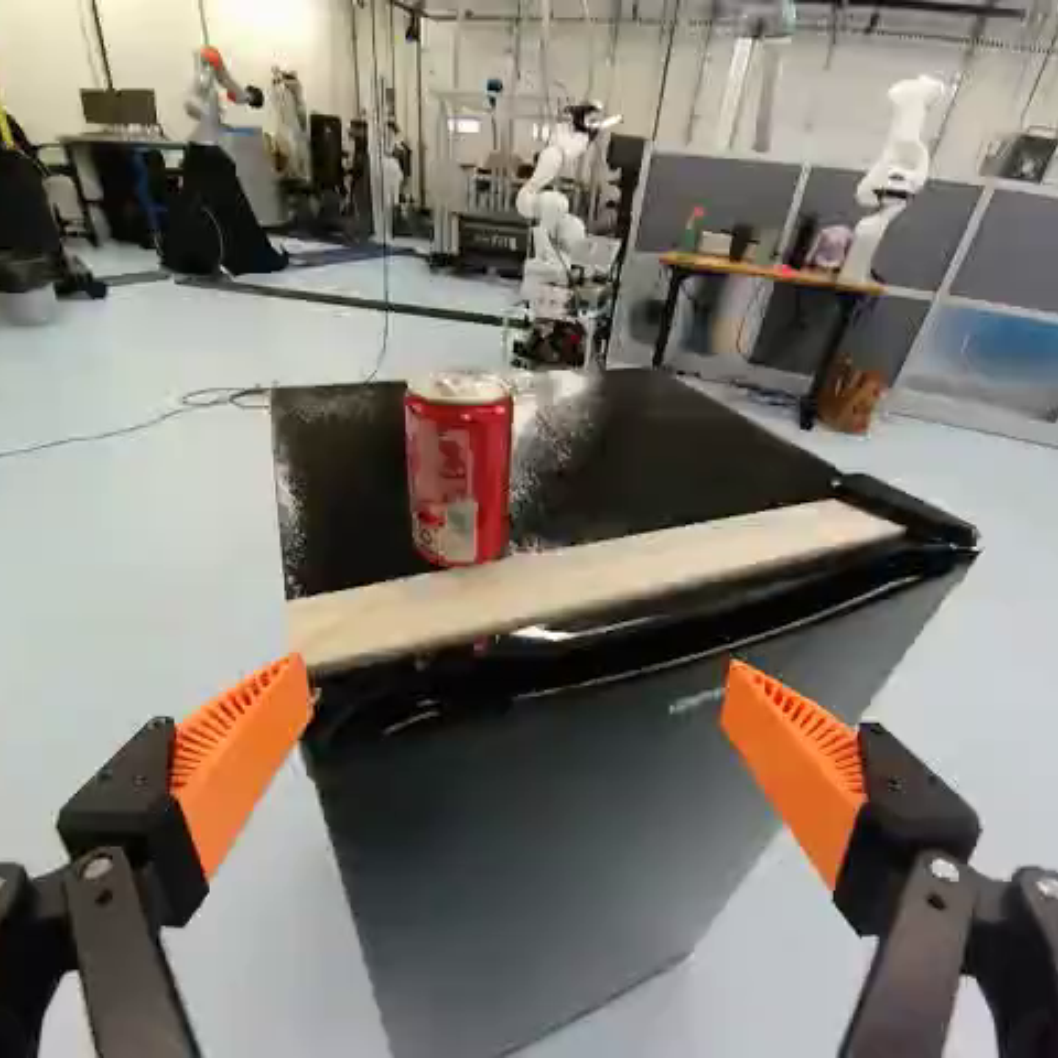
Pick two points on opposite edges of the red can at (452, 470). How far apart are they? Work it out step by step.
True size ≈ 5.6 cm
Edges: (406, 470), (510, 470)
Apparent size = 510 - 406 = 104 px
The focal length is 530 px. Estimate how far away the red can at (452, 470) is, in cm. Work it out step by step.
Depth = focal length * true size / apparent size = 530 * 5.6 / 104 = 28.5 cm
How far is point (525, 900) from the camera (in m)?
0.421
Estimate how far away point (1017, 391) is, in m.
2.940
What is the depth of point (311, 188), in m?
6.843
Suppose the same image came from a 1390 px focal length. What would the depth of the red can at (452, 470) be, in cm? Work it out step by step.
Depth = focal length * true size / apparent size = 1390 * 5.6 / 104 = 74.8 cm
